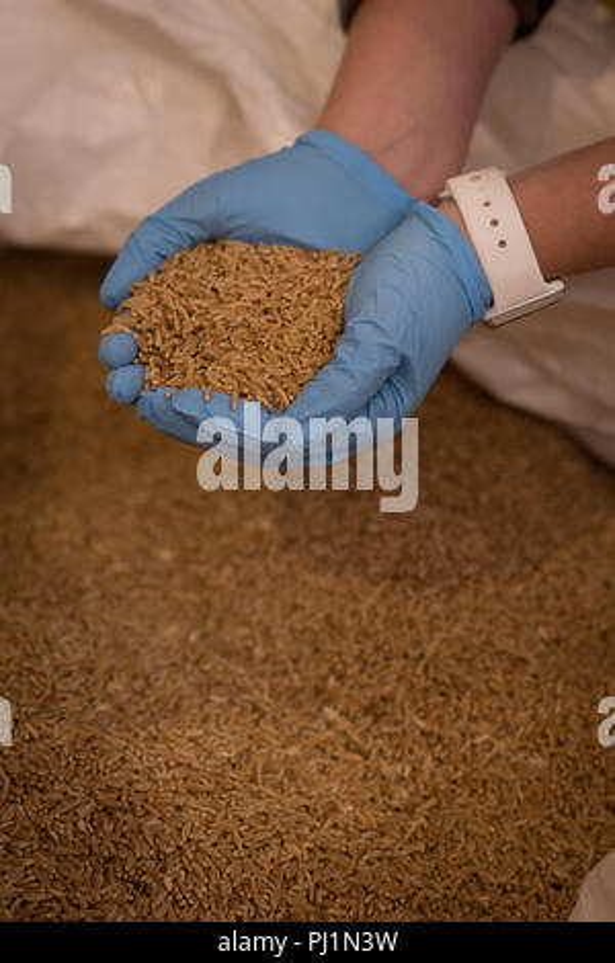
Operator: depth of pixel (x=349, y=607)
[millimetres] No need to be exact.
Robot: Approximately 738 millimetres.
Operator: Compare the depth of pixel (x=388, y=500) and the blue latex glove seen at (x=386, y=326). Which is farther?
Robot: It would be pixel (x=388, y=500).
Operator: Checking: how far is pixel (x=234, y=486) from my camera right now, in millimetres? No need to be exact.
Robot: Approximately 802 millimetres.
Operator: Are the camera and the white wristwatch separated by more than 1000 millimetres?
Robot: no
